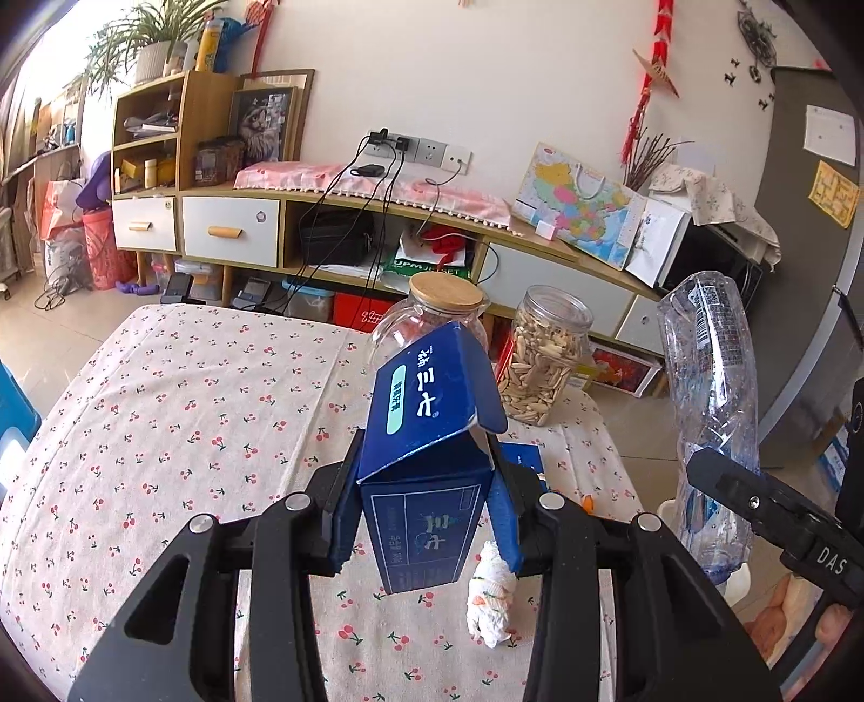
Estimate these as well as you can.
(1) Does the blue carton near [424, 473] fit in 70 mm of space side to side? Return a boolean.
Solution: True
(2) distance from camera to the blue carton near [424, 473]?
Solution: About 86 mm.
